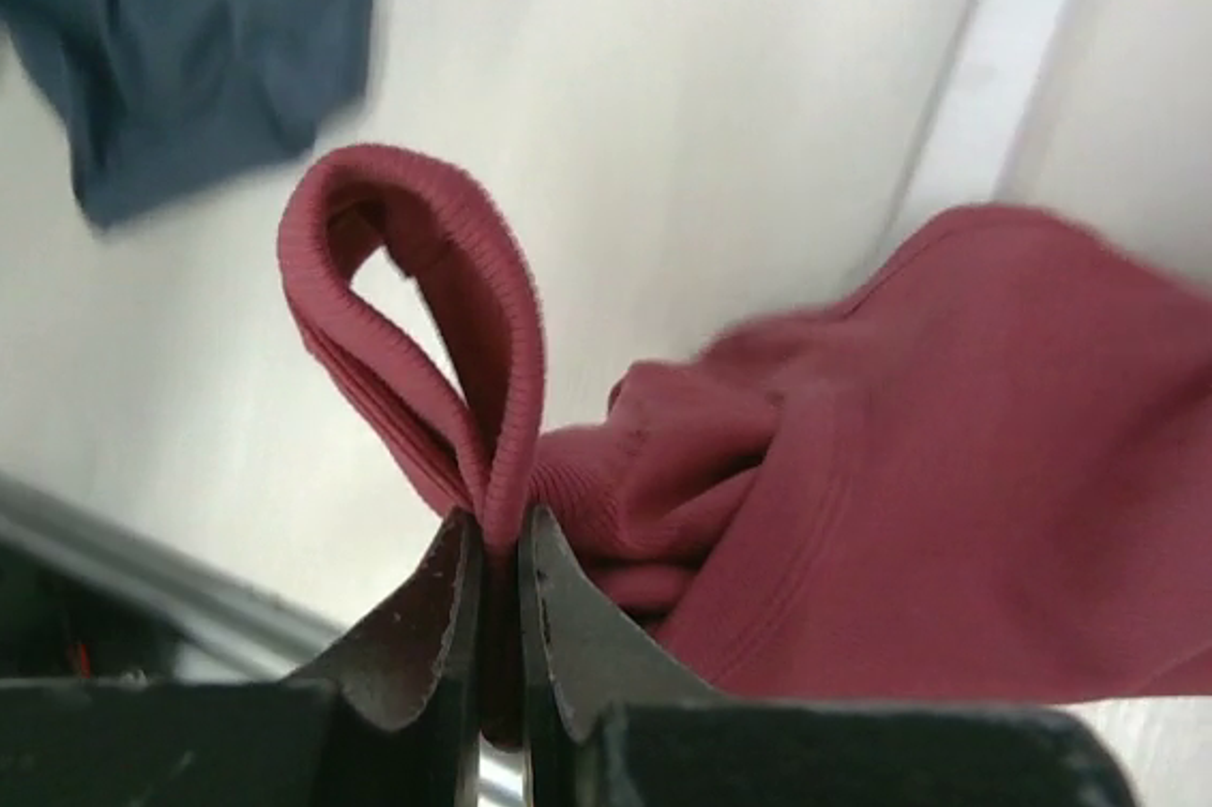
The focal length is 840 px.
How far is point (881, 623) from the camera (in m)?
0.23
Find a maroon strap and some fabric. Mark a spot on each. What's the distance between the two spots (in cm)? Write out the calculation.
Maroon strap: at (367, 200), depth ≈ 12.5 cm
Fabric: at (191, 24), depth ≈ 45.8 cm
Gap in the image plane ≈ 24.2 cm
Depth gap = 45.8 - 12.5 = 33.3 cm
Total distance = √(gap in the image plane² + depth gap²) = √(24.2² + 33.3²) = 41.2 cm
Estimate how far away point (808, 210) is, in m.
0.34
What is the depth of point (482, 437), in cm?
13.1
